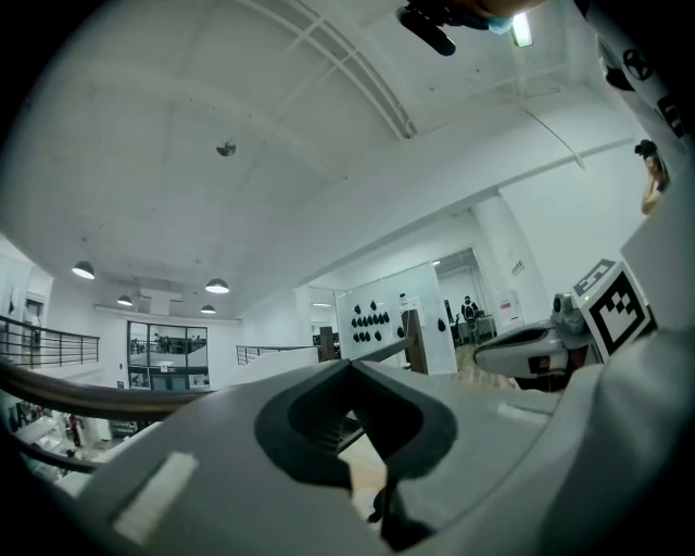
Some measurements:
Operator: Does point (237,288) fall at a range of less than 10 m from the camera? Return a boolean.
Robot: True
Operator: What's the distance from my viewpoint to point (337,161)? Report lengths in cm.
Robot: 225.8 cm
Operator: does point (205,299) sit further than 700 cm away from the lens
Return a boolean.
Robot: False
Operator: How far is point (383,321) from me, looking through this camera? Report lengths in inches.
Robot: 150.3 in
